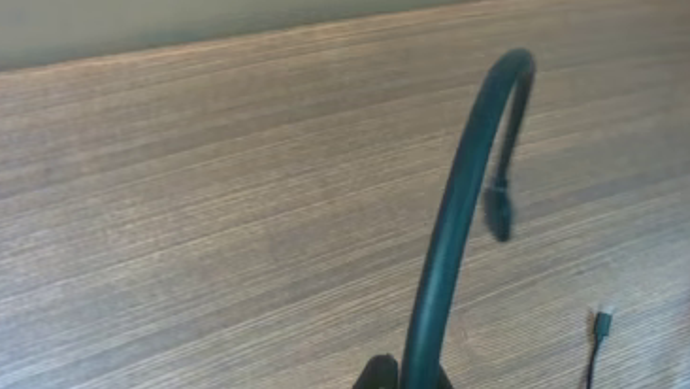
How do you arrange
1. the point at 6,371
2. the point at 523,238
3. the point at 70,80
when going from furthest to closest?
the point at 70,80 → the point at 523,238 → the point at 6,371

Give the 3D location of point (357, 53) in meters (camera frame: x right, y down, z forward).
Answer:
(0.012, -0.123, 0.534)

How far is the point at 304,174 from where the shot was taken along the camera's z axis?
1.554 feet

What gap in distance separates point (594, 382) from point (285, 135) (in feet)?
0.962

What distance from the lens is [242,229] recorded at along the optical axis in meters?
0.449

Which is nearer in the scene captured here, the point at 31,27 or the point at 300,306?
the point at 300,306

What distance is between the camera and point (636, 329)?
0.437 meters

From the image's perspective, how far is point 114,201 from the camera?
0.451 meters

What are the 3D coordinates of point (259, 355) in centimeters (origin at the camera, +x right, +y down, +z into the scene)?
(-5.4, 10.4, 40.8)

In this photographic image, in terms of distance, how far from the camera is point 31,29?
1.577 feet

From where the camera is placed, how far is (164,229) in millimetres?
444

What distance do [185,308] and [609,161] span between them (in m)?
0.359

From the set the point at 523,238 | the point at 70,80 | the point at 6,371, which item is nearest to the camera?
the point at 6,371

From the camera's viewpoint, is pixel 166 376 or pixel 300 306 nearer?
pixel 166 376

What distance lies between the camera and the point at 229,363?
0.404m

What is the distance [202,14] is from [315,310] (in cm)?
26.4

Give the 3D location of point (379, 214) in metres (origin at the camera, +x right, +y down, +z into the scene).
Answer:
(0.027, 0.015, 0.464)

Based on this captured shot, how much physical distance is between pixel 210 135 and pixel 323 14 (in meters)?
0.162

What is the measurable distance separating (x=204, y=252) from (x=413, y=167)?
171mm

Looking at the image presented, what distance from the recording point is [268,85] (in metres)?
0.510

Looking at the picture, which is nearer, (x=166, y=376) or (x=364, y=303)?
(x=166, y=376)

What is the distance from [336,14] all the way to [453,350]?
318 millimetres

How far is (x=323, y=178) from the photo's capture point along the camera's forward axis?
0.474 metres
